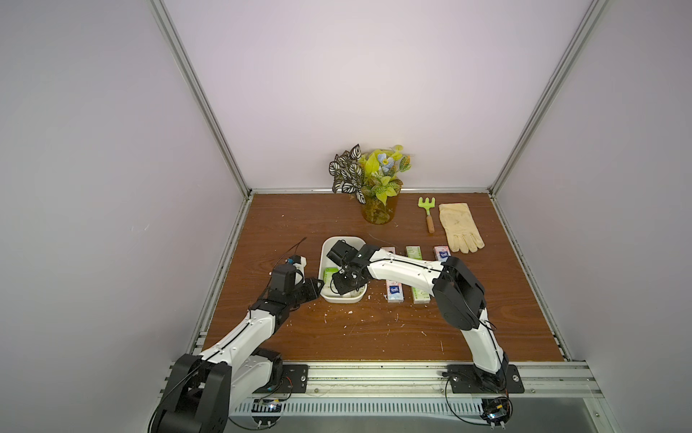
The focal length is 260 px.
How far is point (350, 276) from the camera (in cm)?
68.1
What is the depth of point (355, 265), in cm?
65.8
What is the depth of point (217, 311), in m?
0.899
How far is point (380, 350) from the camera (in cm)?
80.0
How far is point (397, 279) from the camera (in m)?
0.600
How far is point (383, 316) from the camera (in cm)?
86.9
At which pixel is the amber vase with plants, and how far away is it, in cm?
(373, 175), 98.3 cm
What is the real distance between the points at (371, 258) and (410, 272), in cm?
11.4
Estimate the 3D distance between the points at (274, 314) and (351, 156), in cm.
61.4
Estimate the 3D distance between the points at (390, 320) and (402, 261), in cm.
35.6
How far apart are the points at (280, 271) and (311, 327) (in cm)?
27.8
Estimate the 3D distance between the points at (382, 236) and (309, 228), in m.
0.314
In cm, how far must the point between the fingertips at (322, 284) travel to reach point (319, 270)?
4.7
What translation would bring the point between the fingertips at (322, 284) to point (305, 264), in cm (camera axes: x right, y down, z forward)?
-4.9, -7.6, -4.6
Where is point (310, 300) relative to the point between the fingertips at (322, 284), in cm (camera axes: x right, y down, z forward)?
-2.3, 2.1, -9.9
